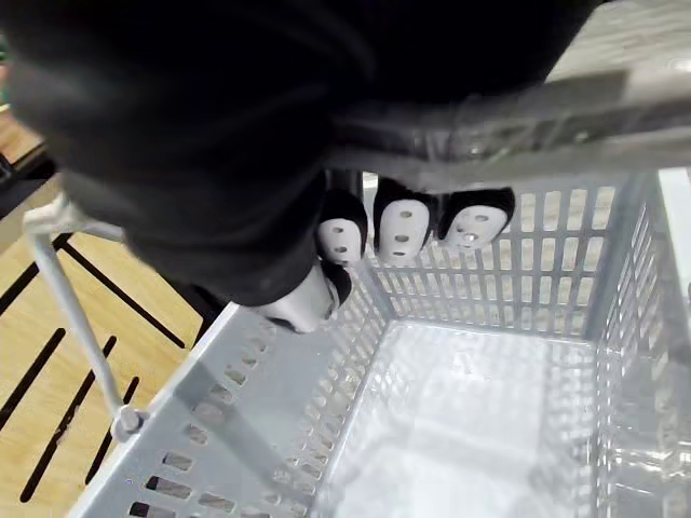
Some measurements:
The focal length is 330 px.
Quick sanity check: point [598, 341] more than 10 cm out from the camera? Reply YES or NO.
YES.
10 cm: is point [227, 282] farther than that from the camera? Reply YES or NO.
NO.
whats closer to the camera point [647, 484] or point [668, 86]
Point [668, 86].
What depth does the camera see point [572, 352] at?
~30.1 cm.
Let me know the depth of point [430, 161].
~6.1 cm.
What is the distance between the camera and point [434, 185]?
~6.5 cm.
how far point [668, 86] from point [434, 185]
~3.4 cm.
